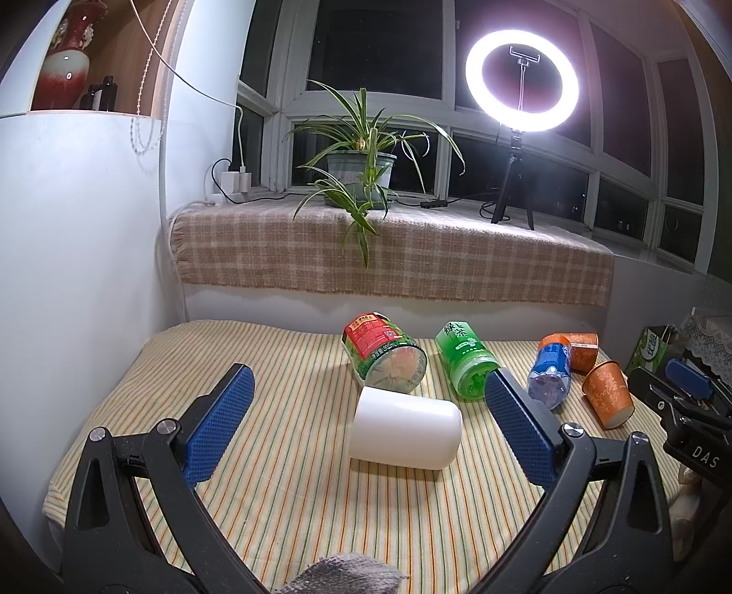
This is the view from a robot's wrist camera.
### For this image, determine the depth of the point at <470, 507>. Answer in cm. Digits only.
19.0

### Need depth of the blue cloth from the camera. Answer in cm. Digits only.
not in this picture

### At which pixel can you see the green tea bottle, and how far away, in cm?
<465, 360>, 32.8 centimetres

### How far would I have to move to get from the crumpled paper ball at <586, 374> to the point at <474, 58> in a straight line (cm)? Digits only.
not in view

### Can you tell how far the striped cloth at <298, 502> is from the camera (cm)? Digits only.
19.2

